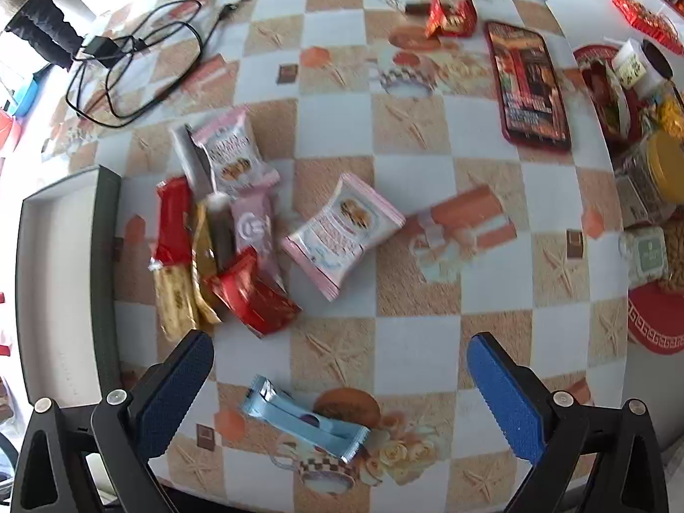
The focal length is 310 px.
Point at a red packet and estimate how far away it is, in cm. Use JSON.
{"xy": [256, 295], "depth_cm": 20.0}
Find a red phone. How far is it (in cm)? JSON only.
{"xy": [530, 87], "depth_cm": 22.9}
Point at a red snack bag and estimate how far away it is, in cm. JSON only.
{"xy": [451, 19], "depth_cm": 22.8}
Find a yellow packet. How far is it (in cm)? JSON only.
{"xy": [177, 297], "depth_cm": 22.4}
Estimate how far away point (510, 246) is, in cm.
21.9
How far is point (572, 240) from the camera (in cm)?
21.3
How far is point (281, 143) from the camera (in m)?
0.253
